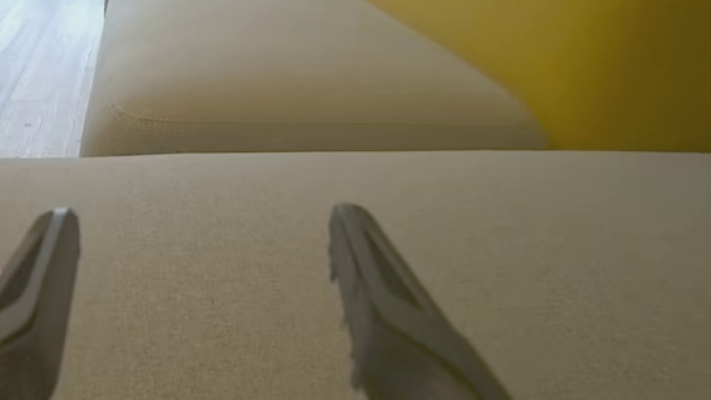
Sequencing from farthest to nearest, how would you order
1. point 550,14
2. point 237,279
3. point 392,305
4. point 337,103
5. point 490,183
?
1. point 550,14
2. point 337,103
3. point 490,183
4. point 237,279
5. point 392,305

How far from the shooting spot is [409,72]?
0.892 meters

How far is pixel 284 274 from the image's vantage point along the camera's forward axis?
37.7 centimetres

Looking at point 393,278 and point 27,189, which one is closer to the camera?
point 393,278

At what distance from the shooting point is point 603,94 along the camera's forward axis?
2.823 ft

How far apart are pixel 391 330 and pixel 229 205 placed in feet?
1.220

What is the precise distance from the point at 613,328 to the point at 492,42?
29.19 inches

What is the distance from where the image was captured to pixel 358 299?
0.093 metres

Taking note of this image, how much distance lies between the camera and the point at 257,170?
0.507 m

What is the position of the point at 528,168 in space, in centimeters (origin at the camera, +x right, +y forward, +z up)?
(13.9, 57.5, 2.7)

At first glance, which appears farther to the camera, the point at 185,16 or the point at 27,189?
the point at 185,16

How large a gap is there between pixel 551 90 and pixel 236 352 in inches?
28.42

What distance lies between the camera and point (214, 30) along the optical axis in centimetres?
95.5

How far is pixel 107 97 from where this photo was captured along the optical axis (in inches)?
29.38

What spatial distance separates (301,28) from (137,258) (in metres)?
0.734

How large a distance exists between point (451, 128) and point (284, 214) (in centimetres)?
42.4

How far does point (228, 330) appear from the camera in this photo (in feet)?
1.075

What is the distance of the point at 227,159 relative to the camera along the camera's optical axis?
1.715ft

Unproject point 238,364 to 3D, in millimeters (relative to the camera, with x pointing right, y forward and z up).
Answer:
(-56, 309, -80)

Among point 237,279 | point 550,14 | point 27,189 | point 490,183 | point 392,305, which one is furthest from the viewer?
point 550,14

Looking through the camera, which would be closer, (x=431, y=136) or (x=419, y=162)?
(x=419, y=162)

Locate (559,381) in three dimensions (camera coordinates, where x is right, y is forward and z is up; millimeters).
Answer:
(96, 344, -88)

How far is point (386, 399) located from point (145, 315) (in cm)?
26.5
